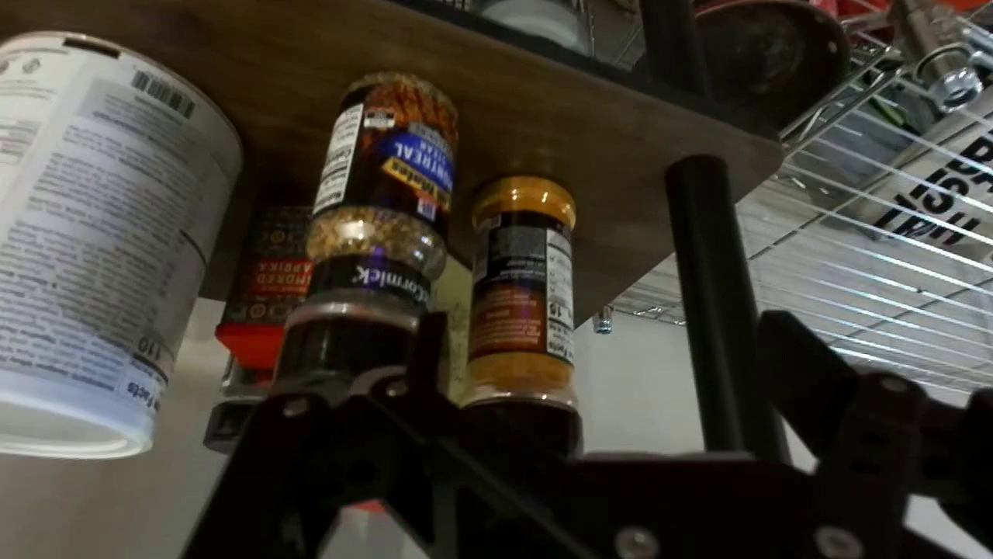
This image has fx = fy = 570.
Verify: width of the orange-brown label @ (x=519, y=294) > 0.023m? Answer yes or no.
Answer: Yes.
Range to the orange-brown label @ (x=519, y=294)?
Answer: 0.265m.
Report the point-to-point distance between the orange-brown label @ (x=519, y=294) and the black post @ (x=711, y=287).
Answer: 0.084m.
